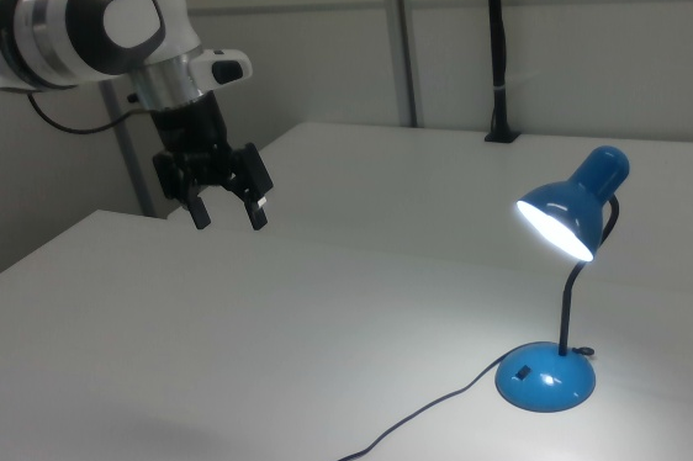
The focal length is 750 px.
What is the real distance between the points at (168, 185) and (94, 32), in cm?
25.8
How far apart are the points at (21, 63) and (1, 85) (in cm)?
3.8
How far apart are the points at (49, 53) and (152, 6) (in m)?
0.108
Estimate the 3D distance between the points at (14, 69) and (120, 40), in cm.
12.0
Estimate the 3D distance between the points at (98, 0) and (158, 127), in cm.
17.5
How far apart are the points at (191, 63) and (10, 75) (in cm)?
17.7
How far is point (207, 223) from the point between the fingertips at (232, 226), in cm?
4.4
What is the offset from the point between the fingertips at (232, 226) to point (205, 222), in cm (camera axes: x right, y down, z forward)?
-3.9, -0.6, 1.9
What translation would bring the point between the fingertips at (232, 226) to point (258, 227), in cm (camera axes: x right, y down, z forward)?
3.8, 0.4, -3.1
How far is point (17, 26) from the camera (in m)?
0.707
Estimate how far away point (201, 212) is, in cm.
94.8
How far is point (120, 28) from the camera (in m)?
0.705
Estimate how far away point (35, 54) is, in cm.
71.1
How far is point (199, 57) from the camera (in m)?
0.809
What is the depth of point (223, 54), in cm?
82.5
